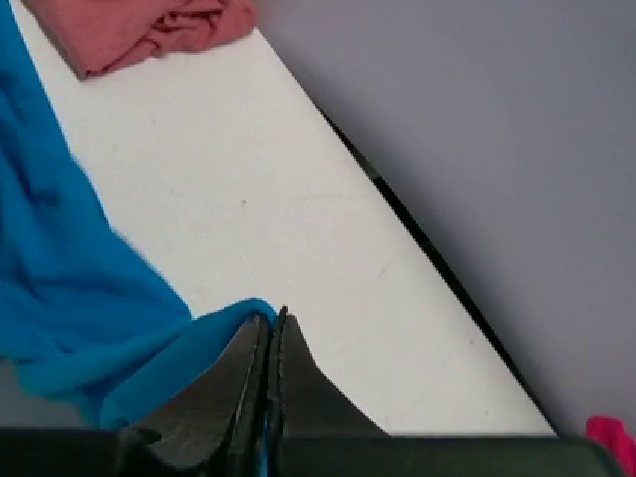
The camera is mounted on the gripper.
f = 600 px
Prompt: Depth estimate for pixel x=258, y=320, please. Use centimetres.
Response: About 13.4 centimetres.

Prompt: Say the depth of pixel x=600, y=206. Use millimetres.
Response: About 559 millimetres.

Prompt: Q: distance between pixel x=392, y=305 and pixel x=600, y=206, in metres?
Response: About 0.229 metres.

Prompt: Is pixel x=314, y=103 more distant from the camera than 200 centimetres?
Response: No.

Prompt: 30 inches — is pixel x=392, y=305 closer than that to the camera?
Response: Yes.

